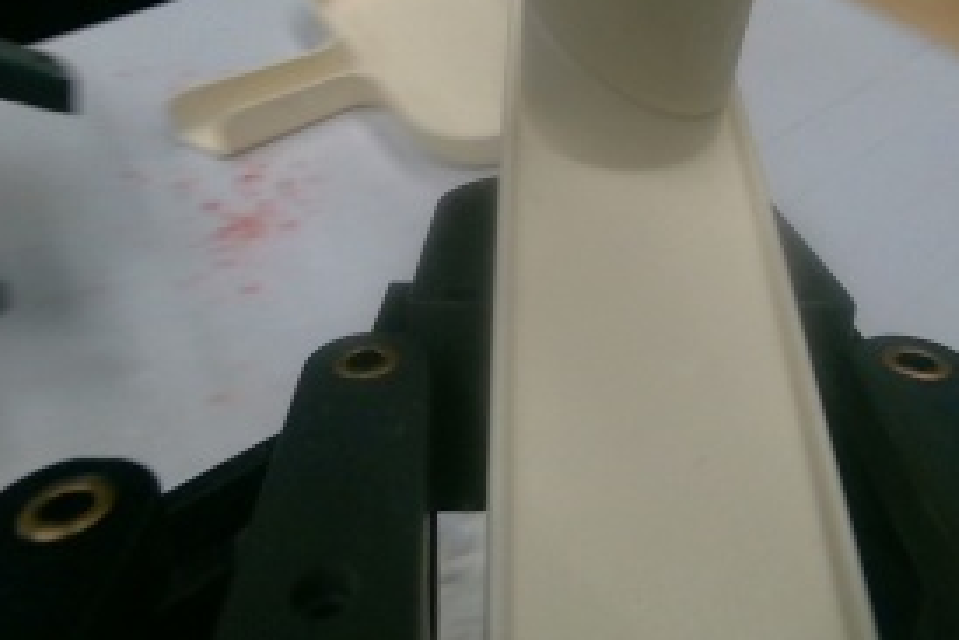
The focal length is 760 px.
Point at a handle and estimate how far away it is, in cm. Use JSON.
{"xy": [243, 110], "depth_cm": 31.6}
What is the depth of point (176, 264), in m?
0.287
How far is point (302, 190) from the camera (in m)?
0.312
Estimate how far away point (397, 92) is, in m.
0.325
